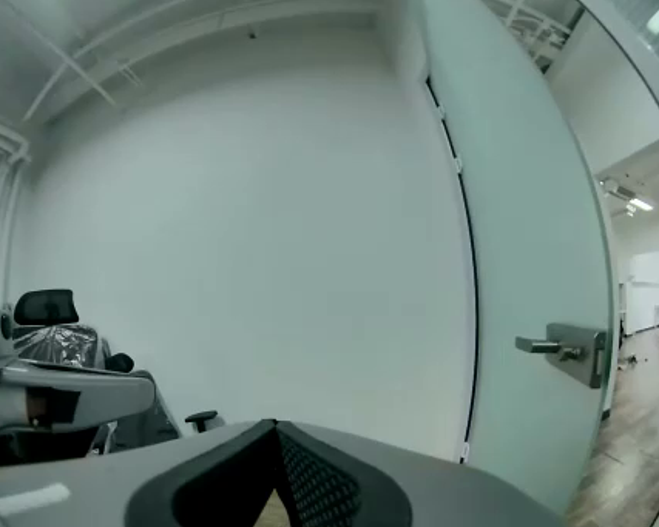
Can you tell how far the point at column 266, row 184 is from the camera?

122.0 cm

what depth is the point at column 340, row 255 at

113.8 cm

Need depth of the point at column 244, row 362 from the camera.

102.3 cm

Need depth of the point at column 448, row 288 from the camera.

108.3 cm

